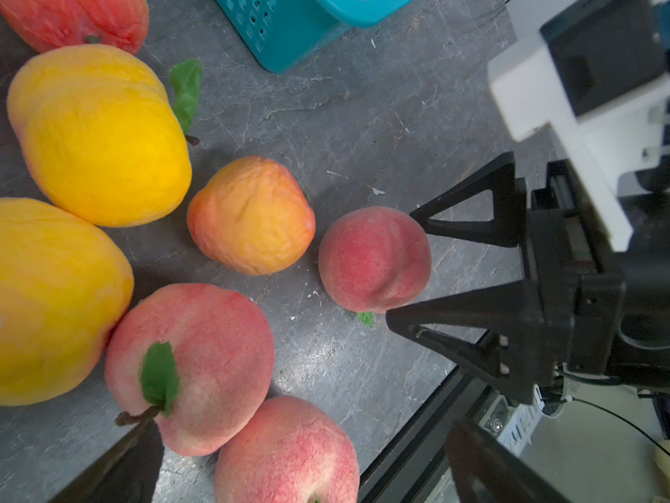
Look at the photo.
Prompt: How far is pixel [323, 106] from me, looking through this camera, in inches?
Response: 10.8 inches

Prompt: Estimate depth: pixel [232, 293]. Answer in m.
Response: 0.155 meters

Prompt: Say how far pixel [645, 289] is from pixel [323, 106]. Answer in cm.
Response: 23.8 centimeters

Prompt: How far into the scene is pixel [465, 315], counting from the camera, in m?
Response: 0.153 meters

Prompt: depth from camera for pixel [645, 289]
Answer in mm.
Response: 145 millimeters

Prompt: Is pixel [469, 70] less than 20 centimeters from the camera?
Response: no

